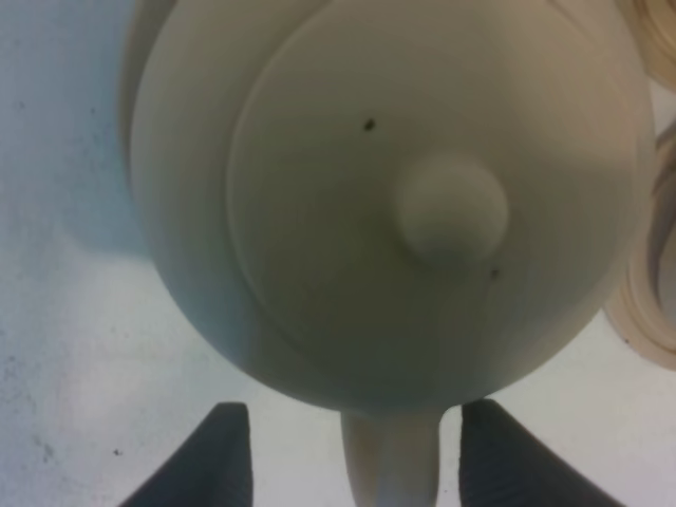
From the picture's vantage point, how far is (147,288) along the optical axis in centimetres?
15.8

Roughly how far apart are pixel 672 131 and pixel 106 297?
0.15 m

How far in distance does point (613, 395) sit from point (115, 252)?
0.456ft

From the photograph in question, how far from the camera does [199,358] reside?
0.539 ft

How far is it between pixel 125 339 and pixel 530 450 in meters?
0.11

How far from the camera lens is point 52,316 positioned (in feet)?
0.52

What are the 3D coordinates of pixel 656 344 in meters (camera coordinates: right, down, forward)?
(0.089, 0.026, 0.180)

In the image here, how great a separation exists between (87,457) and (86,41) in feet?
0.34

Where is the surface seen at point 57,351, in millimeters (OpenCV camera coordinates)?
(-69, 25, 159)

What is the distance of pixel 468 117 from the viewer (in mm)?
91

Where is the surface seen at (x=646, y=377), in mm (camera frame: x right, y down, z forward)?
(87, 36, 182)

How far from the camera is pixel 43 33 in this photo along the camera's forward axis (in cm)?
14.1

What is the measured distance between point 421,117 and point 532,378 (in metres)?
0.11

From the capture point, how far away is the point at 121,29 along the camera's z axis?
0.467ft

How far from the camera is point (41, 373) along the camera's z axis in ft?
0.53

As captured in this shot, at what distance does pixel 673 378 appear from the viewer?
7.22 inches

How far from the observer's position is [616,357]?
17.9cm

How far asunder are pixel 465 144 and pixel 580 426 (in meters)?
0.12

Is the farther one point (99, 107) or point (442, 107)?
point (99, 107)

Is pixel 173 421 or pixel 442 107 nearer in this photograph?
pixel 442 107
